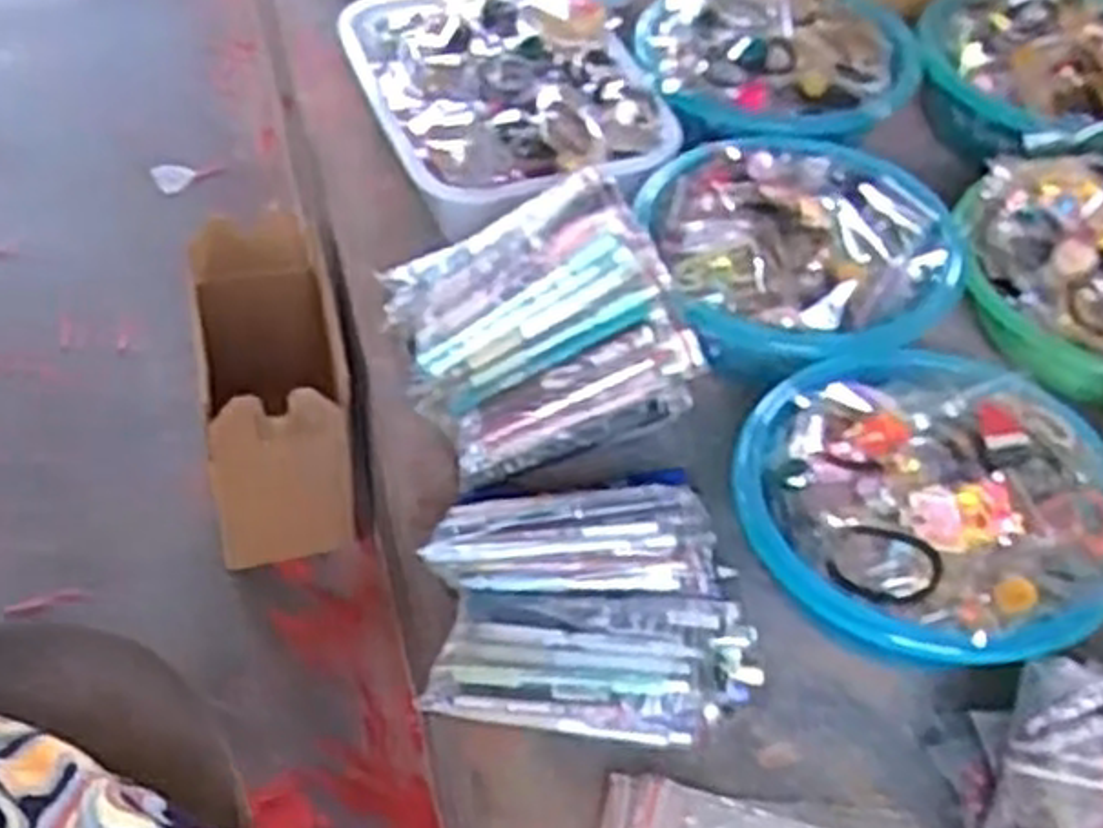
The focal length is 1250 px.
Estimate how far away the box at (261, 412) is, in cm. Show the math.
Endpoints: (258, 214), (292, 560)
Physical span ~ 28.1 cm
Span in pixels = sqrt((292 - 258)**2 + (560 - 214)**2) = 348 px
Depth = focal length * physical span / span in pixels = 1250 * 28.1 / 348 = 100.9 cm
